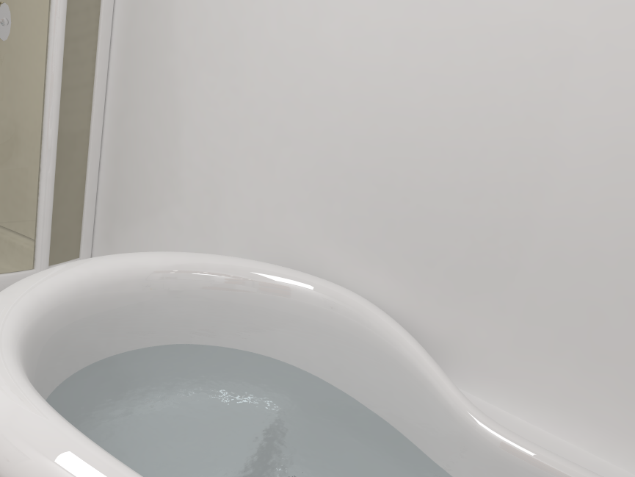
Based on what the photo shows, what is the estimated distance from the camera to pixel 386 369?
1543 millimetres

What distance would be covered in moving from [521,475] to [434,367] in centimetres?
28

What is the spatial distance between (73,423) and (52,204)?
112 cm

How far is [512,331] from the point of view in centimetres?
153

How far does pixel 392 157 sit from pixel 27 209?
49.9 inches

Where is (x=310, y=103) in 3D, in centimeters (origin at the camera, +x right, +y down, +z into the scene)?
(-2, -37, 178)

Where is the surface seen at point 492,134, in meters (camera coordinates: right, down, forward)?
(0.40, -0.24, 1.49)

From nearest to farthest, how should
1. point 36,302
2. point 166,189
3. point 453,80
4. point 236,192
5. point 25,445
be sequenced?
1. point 25,445
2. point 36,302
3. point 453,80
4. point 236,192
5. point 166,189

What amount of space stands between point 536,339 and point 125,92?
5.10 ft

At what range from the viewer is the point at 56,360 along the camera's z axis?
1.38m

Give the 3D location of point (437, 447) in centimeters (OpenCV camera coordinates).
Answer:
(26, 45, 141)

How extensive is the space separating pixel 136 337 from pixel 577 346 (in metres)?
1.04

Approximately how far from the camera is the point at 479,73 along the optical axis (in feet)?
4.90

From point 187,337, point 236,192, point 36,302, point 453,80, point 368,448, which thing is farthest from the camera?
point 236,192

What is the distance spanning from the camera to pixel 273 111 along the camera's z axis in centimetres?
186

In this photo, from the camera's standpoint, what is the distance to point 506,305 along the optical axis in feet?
5.03

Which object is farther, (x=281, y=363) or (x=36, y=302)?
(x=281, y=363)

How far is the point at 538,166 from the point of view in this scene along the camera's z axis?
1445 millimetres

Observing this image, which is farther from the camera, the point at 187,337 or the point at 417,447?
the point at 187,337

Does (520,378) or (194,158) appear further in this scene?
(194,158)

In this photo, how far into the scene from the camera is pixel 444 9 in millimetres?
1521

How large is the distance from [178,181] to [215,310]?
609mm

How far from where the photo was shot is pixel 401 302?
5.57ft
